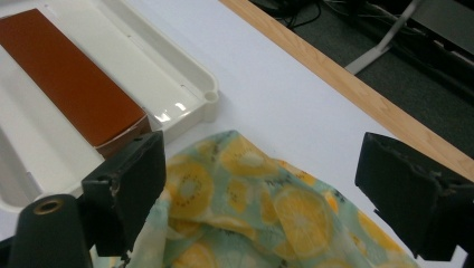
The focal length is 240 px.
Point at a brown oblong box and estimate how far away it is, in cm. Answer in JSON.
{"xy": [100, 108], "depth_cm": 20.0}
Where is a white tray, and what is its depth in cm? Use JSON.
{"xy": [48, 158], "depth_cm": 22.9}
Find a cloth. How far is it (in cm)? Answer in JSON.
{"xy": [246, 213], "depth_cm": 19.9}
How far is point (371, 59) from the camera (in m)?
1.384
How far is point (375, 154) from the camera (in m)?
0.085
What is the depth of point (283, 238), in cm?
18.9
